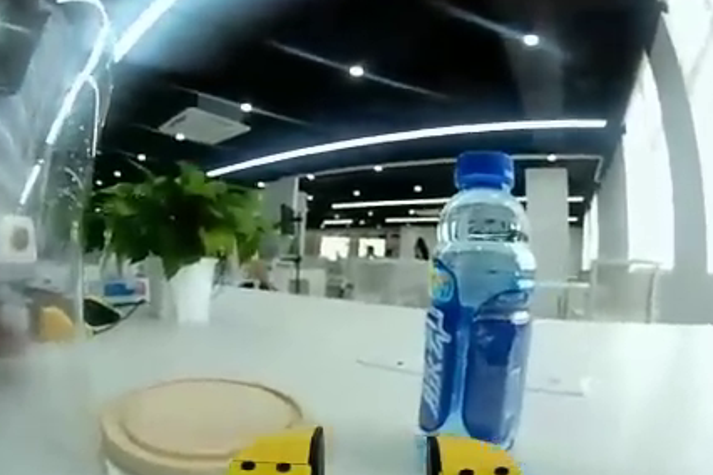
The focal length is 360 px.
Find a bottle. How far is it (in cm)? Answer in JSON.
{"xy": [484, 261], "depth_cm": 19.5}
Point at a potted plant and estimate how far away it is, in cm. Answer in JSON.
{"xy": [183, 223], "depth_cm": 56.6}
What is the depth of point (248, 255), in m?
0.696
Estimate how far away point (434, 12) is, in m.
2.275
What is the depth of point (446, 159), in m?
4.887
